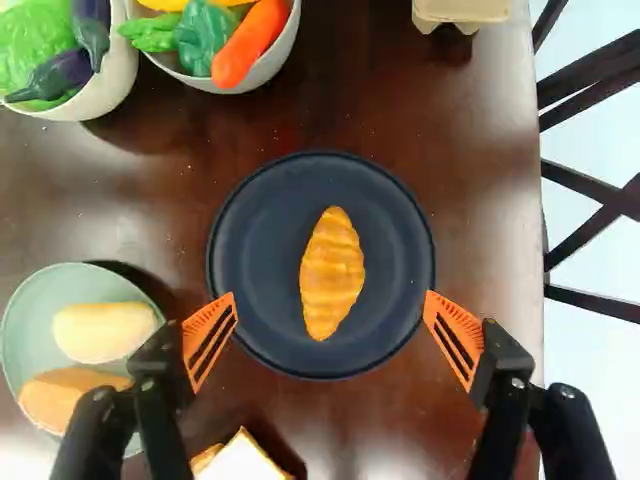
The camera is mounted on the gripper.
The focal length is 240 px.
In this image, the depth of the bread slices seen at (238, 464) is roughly 0.272 metres.
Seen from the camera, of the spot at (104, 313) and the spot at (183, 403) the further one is the spot at (104, 313).
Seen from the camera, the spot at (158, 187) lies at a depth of 0.284 metres.
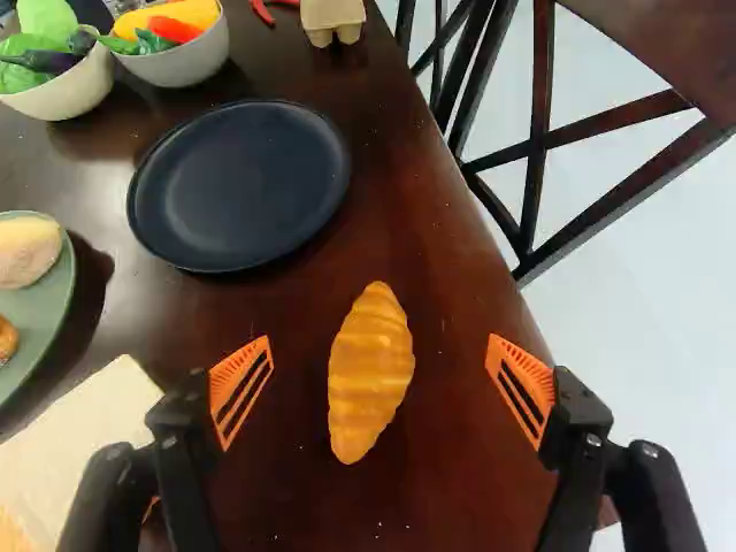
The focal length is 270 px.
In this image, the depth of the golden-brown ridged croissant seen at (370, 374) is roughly 0.198 metres.
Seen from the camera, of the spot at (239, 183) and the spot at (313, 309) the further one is the spot at (239, 183).
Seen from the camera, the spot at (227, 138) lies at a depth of 0.354 metres.
